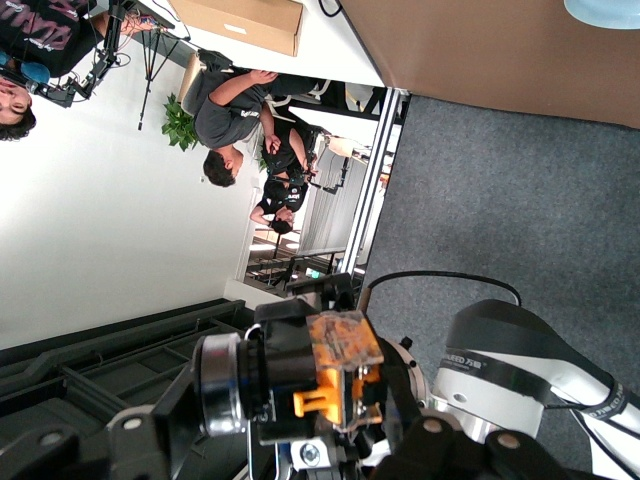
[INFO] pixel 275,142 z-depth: 2591mm
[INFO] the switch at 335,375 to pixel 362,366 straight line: 12mm
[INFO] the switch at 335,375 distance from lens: 135mm
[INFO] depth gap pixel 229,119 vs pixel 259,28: 1494mm
